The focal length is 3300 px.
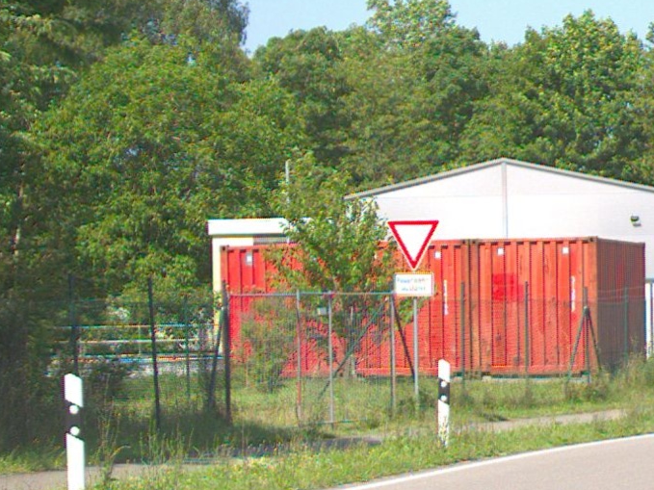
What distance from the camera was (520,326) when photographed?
62.4 meters

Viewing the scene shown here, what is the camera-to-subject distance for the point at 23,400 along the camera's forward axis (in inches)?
1353

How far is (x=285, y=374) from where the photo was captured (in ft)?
169

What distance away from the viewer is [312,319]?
51.8m

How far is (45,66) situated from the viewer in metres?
32.4

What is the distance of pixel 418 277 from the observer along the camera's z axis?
57.2 meters

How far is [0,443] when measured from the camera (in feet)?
110
